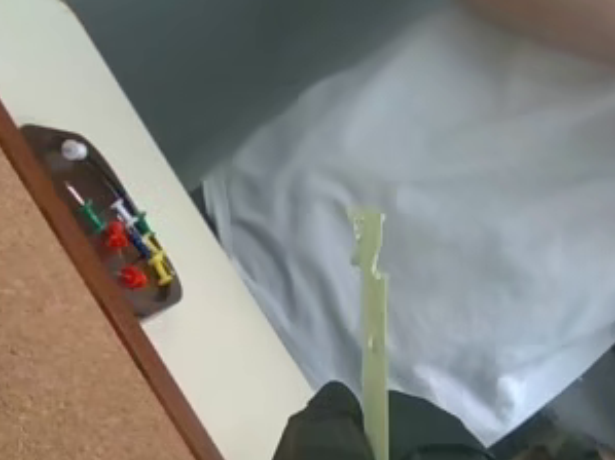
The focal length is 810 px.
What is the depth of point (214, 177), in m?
0.74
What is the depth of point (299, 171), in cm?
68.9
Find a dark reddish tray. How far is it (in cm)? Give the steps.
Location: (77, 165)
Edges: (51, 127), (167, 304)
Apparent size = sqrt((167 - 51)^2 + (304 - 127)^2) = 212 px
Physical size ≈ 9.1 cm
Depth = focal length * physical size / apparent size = 810 * 9.1 / 212 = 34.8 cm
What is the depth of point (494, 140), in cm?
63.9
